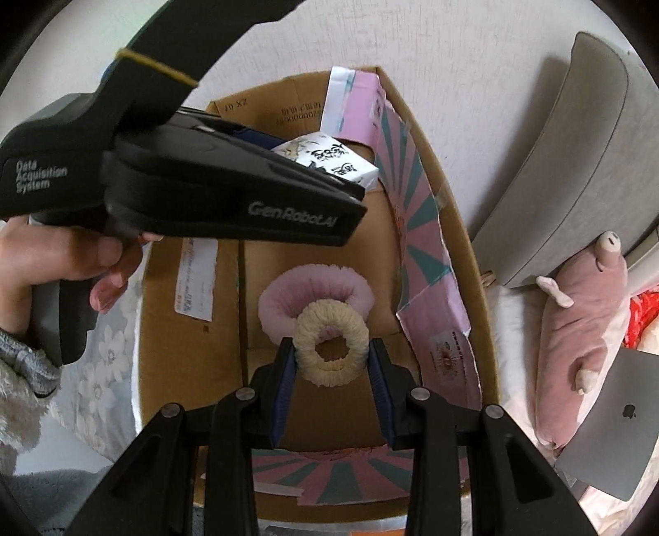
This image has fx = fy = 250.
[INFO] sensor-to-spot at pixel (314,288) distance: 15.9 cm
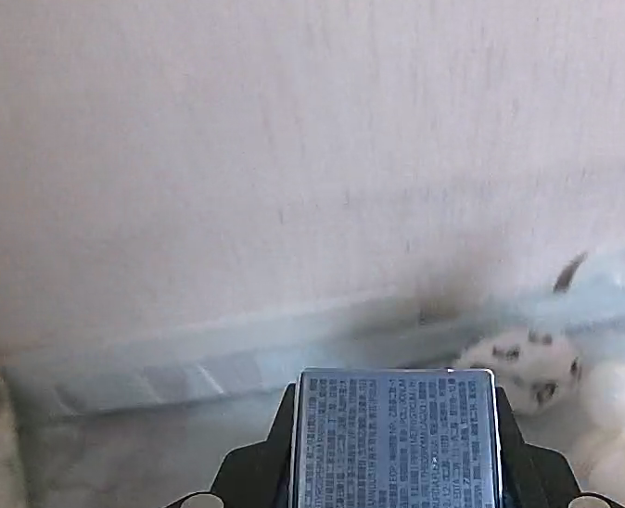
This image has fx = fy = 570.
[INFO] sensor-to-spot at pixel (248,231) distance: 27.0 cm
